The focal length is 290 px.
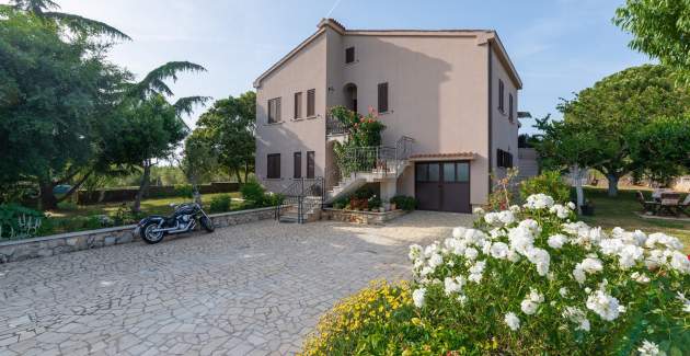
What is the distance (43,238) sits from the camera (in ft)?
22.7

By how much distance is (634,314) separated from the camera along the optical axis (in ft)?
5.51

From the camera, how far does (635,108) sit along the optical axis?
62.0 ft

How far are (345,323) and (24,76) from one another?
10.3 m

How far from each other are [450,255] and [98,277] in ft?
21.6

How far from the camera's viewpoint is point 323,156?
1527 centimetres

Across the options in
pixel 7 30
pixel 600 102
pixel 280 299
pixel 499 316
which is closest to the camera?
pixel 499 316

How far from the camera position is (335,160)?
15539mm

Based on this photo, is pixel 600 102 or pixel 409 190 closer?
pixel 409 190

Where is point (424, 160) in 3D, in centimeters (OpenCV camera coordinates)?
(373, -82, 1339)

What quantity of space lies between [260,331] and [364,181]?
964 cm

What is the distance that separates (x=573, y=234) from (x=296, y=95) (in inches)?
631

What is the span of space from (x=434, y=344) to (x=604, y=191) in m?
30.6

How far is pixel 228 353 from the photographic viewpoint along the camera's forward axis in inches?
126

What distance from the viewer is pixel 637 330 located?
1.56 metres

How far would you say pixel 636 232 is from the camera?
2354 millimetres

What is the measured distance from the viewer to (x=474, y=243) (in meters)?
2.59

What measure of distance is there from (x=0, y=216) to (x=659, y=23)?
14616 mm

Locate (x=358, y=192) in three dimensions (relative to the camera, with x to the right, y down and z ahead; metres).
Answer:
(0.67, 0.70, 13.97)

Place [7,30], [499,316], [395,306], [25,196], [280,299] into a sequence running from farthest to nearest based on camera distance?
1. [25,196]
2. [7,30]
3. [280,299]
4. [395,306]
5. [499,316]

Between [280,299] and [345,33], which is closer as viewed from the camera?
[280,299]

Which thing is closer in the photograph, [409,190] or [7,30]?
[7,30]

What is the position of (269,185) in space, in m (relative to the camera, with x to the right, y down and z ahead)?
(-4.63, 0.47, 17.59)
